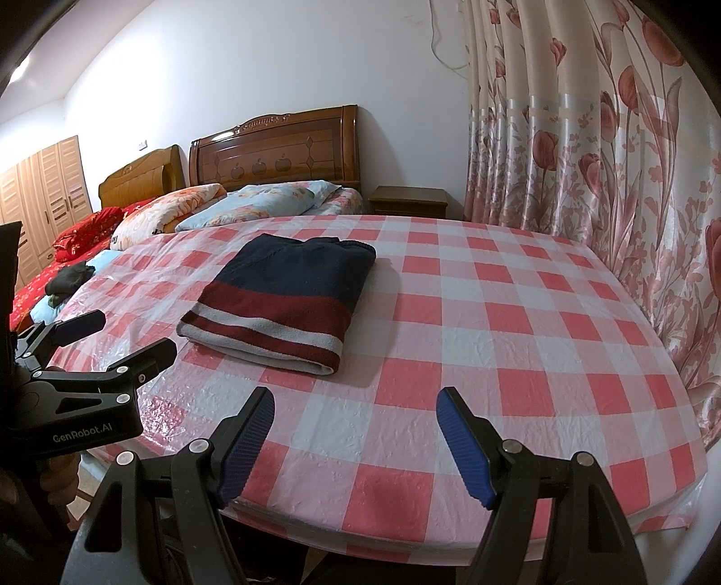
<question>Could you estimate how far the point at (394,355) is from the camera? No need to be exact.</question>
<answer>27 cm or so.</answer>
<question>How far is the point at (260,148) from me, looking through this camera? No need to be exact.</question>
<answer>170 cm or so.</answer>
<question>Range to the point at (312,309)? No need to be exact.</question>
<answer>Estimated at 27 cm.</answer>
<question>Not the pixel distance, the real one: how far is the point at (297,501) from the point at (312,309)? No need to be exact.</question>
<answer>That's roughly 18 cm.</answer>
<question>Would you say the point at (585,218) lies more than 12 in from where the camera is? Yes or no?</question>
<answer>yes</answer>
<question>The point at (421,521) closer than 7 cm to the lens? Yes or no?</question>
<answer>no</answer>
